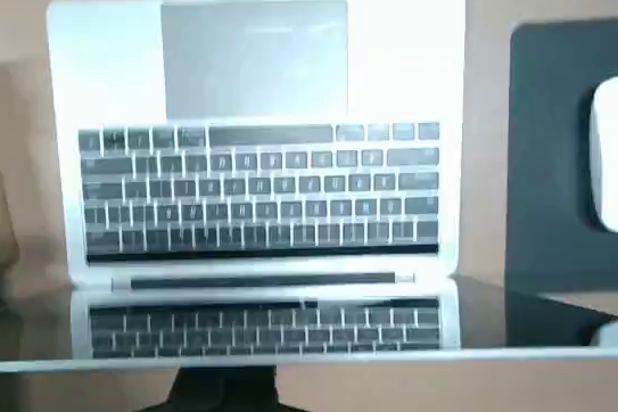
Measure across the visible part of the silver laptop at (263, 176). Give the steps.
True span ≈ 30.5 cm
Opposite edges: (62, 184), (459, 169)
Span in pixels = √((459 - 62)² + (184 - 169)²) = 397 px
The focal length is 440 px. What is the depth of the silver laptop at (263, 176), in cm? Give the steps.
Depth = focal length × true span / span in pixels = 440 × 30.5 / 397 = 33.8 cm
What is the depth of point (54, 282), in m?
0.355
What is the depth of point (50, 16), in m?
0.320
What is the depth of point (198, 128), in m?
0.331
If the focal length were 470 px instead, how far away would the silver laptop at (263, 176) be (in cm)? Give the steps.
Depth = focal length × true span / span in pixels = 470 × 30.5 / 397 = 36.1 cm
